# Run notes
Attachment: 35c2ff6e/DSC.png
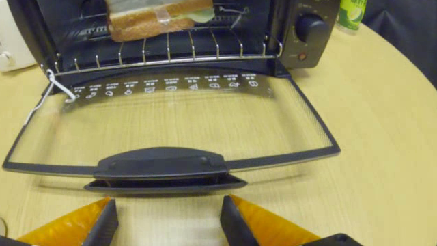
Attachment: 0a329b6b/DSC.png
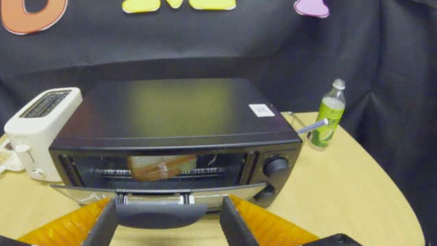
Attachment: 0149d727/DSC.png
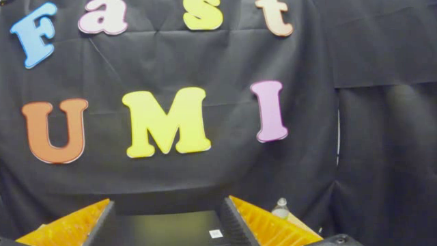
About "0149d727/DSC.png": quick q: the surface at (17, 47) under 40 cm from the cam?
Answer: no
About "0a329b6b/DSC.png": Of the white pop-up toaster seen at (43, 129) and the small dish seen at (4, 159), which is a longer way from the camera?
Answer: small dish
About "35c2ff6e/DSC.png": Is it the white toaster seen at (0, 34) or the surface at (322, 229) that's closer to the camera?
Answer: surface at (322, 229)
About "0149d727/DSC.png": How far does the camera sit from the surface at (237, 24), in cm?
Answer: 106.7
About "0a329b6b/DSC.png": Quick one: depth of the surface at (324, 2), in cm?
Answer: 65.2
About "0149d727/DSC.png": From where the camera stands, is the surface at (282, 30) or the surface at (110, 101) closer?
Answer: surface at (110, 101)
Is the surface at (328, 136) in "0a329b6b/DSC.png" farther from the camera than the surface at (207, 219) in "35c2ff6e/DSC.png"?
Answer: yes
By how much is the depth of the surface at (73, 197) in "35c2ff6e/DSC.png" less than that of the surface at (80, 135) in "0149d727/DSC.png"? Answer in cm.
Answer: 63.0
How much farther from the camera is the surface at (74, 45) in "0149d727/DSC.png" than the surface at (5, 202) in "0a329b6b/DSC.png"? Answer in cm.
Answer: 53.7
